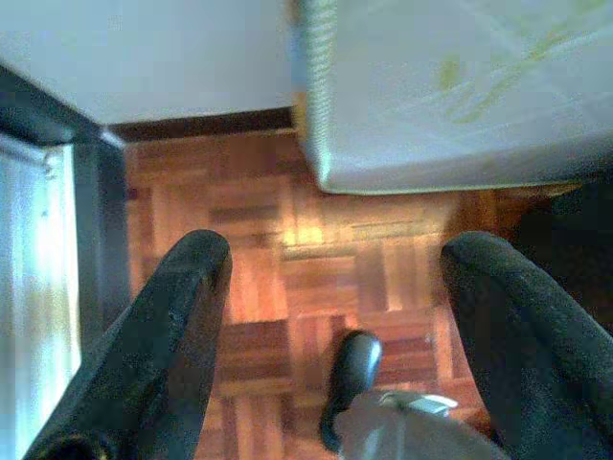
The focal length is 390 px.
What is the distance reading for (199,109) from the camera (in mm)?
583

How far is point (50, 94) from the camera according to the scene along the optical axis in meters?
0.493

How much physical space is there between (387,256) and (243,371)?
31.3 cm

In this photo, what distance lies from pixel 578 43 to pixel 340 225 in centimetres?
47.2

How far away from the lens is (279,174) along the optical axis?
67.5 centimetres

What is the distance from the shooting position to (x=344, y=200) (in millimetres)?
671

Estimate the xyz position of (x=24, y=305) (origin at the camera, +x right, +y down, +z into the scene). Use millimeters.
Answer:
(-404, 109, 544)

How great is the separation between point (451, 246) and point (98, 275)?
60.4 centimetres

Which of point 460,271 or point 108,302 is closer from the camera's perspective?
point 460,271

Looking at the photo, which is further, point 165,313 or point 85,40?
point 85,40

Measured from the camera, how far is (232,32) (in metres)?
0.387

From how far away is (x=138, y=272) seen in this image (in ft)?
2.202

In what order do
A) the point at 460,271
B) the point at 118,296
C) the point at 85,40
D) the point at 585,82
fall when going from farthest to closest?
1. the point at 118,296
2. the point at 85,40
3. the point at 585,82
4. the point at 460,271

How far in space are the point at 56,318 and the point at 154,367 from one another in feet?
2.043

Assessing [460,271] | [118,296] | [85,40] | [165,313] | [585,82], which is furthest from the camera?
[118,296]

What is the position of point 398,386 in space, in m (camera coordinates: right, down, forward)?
(0.151, 0.265, 0.645)

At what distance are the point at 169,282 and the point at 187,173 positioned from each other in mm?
644

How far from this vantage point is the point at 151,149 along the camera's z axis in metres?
0.684

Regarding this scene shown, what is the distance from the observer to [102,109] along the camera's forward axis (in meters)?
0.555

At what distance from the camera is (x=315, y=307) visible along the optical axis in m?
0.660

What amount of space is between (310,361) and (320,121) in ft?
1.501

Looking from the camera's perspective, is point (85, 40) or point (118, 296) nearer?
point (85, 40)

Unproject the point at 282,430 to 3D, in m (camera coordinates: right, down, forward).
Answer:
(-0.045, 0.338, 0.643)
